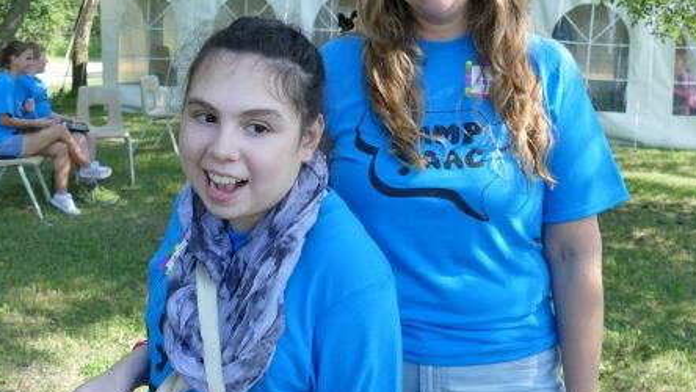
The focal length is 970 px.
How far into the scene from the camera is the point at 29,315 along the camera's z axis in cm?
556

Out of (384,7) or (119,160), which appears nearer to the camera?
(384,7)

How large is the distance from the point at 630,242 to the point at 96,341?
4433 mm

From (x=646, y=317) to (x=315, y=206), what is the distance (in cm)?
485

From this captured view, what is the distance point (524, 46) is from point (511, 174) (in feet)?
0.72

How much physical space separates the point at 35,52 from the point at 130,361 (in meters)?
7.57

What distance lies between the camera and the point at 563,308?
5.41ft

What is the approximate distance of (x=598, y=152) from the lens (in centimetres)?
162

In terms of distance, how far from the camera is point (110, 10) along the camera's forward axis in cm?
1636

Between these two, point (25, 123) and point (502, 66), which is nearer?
point (502, 66)

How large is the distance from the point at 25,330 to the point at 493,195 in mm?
4330

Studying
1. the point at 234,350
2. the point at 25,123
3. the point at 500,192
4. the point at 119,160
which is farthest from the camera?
the point at 119,160

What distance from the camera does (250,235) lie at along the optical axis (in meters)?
1.38

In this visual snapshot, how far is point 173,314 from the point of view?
1.39 m

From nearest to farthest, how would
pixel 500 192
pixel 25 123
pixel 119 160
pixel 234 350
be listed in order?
pixel 234 350, pixel 500 192, pixel 25 123, pixel 119 160

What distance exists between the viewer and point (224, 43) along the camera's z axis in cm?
140

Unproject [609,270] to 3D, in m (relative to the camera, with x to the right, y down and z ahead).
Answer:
(1.84, 0.52, 6.81)

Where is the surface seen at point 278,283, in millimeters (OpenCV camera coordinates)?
(-94, 117, 1307)

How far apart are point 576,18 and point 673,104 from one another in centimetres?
192

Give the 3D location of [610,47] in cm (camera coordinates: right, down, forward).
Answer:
(374, -211, 1368)

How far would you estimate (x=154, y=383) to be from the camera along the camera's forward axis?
150 cm

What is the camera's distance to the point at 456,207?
1555 millimetres
